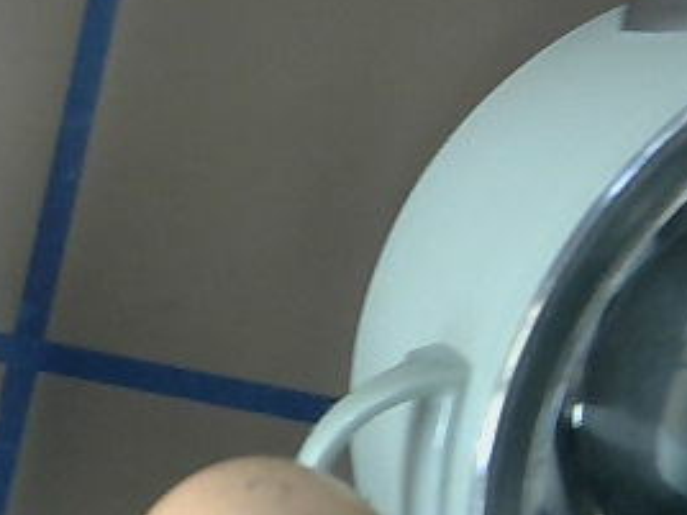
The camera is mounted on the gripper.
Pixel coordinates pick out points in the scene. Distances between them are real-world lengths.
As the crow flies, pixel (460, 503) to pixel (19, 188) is 6.6 in.
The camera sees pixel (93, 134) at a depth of 13.9 in.
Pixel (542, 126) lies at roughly 12.2 in from the camera.
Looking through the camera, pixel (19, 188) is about 13.8 in away.
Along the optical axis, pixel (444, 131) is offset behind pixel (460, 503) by 4.3 in.
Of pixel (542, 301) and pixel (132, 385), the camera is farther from pixel (132, 385).
